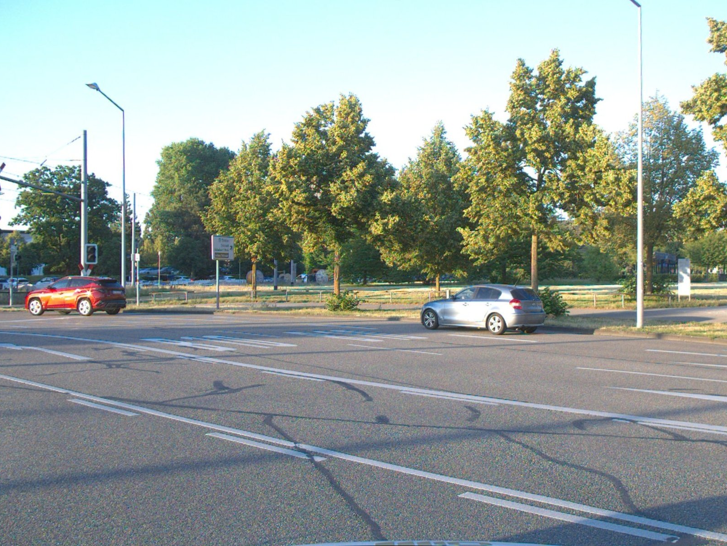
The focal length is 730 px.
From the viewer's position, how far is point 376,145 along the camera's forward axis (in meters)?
34.1

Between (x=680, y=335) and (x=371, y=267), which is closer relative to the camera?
(x=680, y=335)

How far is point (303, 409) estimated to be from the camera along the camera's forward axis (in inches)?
338

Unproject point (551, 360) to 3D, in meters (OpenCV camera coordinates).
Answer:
(3.66, 1.61, 14.10)

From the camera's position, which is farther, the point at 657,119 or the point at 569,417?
the point at 657,119

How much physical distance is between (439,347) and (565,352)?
2822 millimetres

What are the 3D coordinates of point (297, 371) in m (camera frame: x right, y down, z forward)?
(-1.08, 1.54, 12.09)

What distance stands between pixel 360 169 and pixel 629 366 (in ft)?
67.2

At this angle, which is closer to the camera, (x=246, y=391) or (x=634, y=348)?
(x=246, y=391)

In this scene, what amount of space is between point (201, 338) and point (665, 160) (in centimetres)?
2192

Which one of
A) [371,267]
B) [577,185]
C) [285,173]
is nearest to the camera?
[577,185]

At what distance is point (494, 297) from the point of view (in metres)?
22.0

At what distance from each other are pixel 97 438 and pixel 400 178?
33161 millimetres

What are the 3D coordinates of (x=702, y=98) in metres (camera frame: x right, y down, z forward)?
(9.43, -4.62, 20.05)

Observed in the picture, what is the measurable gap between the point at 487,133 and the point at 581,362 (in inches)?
519

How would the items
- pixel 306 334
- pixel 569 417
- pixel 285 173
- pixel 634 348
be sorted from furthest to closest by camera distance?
pixel 285 173 → pixel 306 334 → pixel 634 348 → pixel 569 417

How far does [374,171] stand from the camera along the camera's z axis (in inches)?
1297

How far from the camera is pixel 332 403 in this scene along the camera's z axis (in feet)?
29.5

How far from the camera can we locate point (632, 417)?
27.3ft

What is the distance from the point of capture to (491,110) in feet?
81.8

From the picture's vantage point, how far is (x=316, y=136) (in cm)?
3233

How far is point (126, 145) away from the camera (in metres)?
37.6

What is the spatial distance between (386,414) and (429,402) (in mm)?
927
